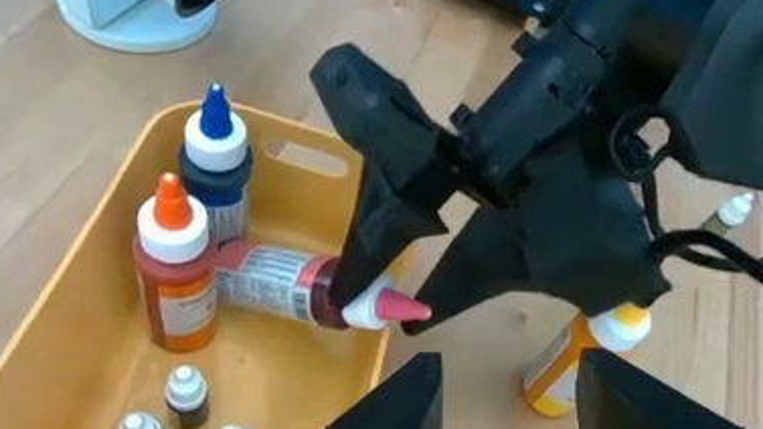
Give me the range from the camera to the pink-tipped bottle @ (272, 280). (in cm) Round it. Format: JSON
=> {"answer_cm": 32}
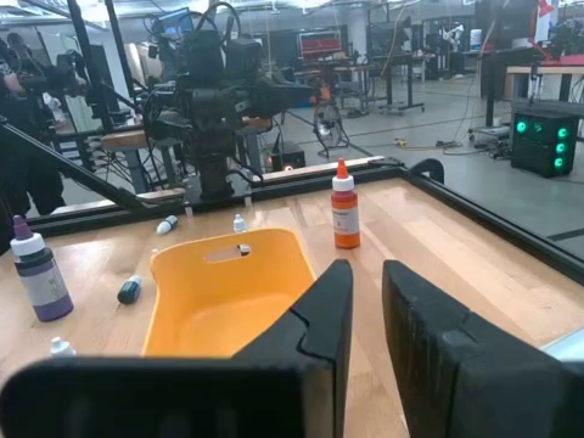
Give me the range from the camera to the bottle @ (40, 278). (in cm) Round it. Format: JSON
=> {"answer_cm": 42}
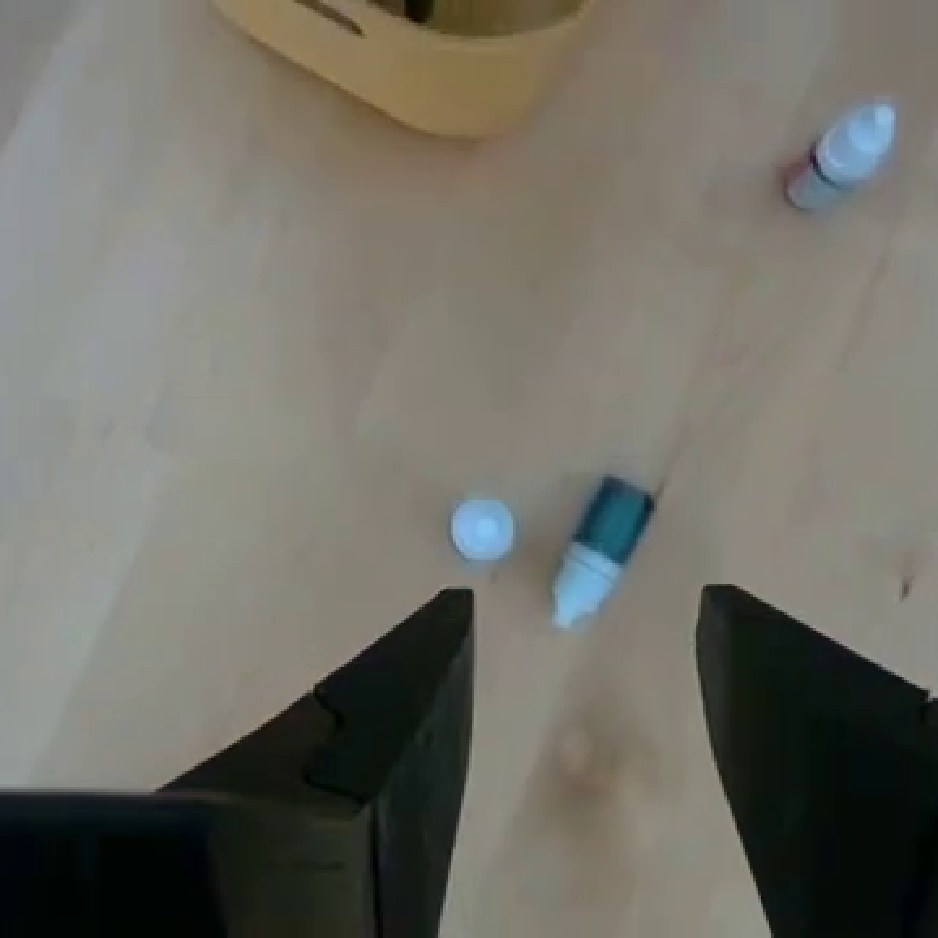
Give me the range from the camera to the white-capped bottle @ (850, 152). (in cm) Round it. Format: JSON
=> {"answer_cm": 25}
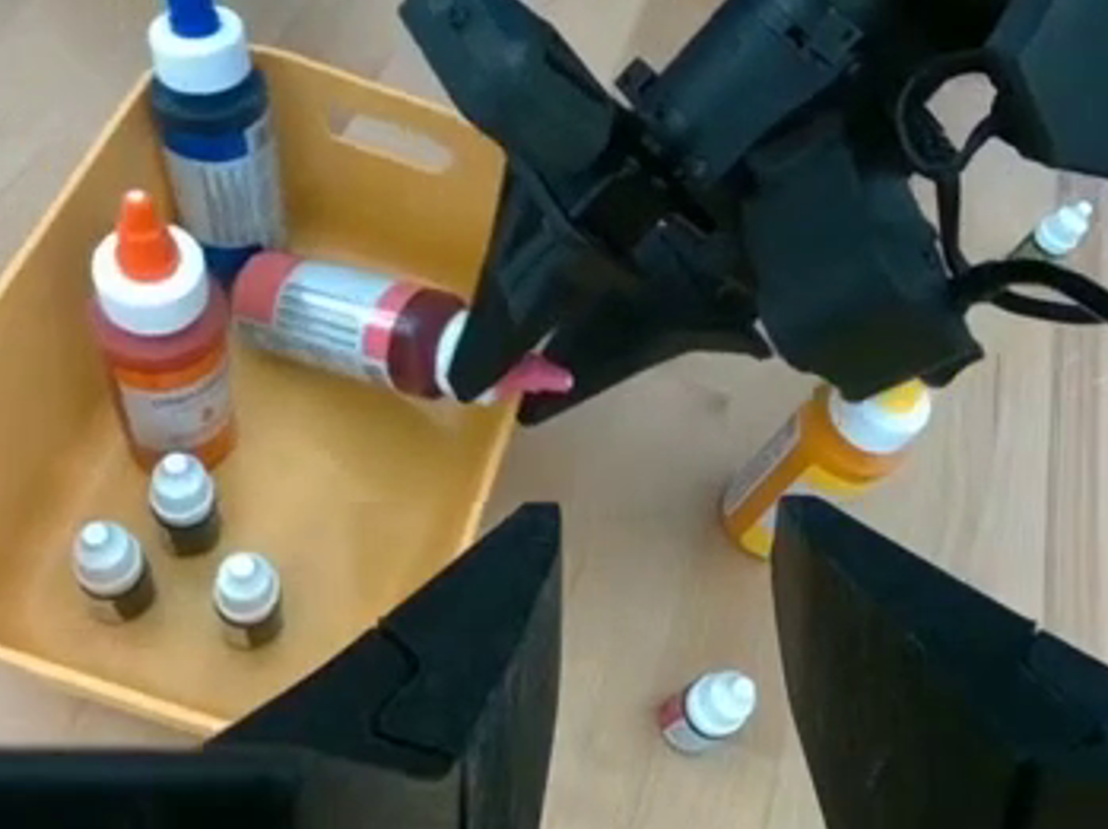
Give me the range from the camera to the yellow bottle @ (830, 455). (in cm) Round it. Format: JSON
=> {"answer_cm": 32}
